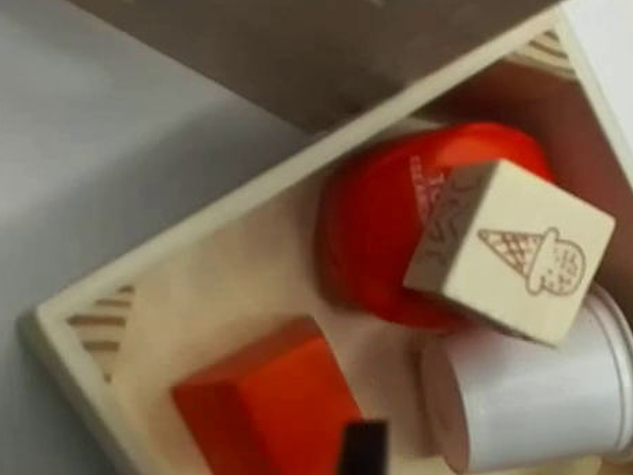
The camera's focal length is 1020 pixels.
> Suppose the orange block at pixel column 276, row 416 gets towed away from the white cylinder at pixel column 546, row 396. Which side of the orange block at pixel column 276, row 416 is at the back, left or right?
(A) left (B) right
(B) right
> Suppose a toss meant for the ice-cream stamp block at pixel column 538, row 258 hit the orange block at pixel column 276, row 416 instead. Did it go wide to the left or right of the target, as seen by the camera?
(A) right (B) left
(B) left
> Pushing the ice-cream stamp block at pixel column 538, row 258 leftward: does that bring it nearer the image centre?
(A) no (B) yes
(B) yes
